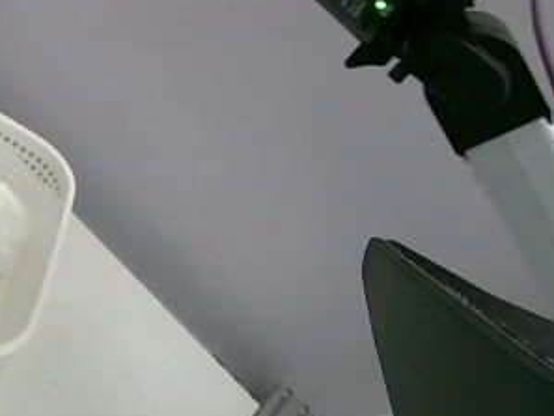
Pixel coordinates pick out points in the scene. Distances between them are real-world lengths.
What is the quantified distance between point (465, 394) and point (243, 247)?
842 mm

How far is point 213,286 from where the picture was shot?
978 mm

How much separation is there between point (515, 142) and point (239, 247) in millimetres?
541

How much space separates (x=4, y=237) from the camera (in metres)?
0.833

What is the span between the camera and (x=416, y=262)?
132 mm

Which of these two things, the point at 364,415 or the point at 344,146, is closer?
the point at 344,146

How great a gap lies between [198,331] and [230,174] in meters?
0.231

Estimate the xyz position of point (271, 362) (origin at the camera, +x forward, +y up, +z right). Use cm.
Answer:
(97.7, -20.2, -1.0)

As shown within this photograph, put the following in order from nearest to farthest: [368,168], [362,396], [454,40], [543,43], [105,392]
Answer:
1. [454,40]
2. [543,43]
3. [105,392]
4. [368,168]
5. [362,396]

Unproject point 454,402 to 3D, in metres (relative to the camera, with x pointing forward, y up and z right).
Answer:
(0.110, -0.028, 0.025)

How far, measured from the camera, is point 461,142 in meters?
0.456

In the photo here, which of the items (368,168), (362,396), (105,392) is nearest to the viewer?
(105,392)

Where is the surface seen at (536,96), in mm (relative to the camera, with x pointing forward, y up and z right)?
(440, 64, 146)

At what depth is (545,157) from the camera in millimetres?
450

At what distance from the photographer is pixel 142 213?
988 millimetres

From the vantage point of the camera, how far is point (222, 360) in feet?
3.282

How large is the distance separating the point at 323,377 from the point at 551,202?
0.553 metres

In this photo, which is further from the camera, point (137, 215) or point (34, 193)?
point (137, 215)

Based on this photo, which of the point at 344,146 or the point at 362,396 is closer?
the point at 344,146

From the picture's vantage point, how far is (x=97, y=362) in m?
0.808

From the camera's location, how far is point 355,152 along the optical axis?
0.861 metres

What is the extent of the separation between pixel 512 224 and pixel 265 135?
1.506ft

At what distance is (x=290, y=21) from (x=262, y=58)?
0.055 meters
